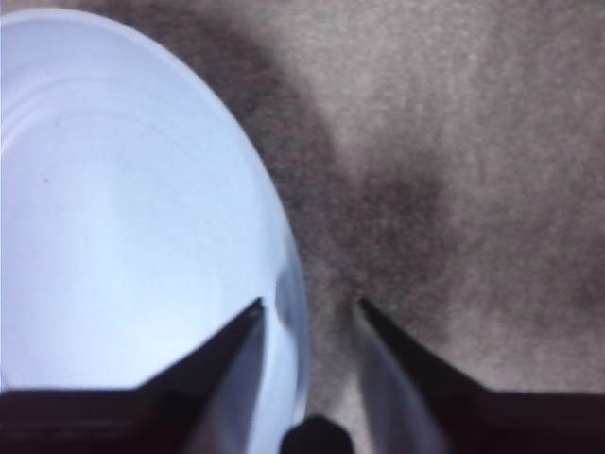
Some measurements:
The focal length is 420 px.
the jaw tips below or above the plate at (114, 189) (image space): below
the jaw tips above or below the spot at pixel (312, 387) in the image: above
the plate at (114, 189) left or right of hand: left
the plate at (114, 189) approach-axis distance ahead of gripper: 4 centimeters
